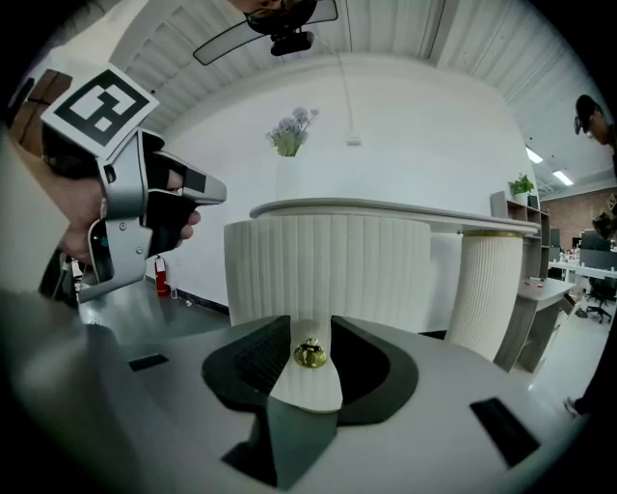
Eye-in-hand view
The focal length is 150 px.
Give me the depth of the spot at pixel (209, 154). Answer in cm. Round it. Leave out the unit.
114
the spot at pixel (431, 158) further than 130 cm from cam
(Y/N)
N
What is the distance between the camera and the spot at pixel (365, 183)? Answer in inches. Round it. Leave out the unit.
32
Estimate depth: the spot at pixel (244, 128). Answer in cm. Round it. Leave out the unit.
103
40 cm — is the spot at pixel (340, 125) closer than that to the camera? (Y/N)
N
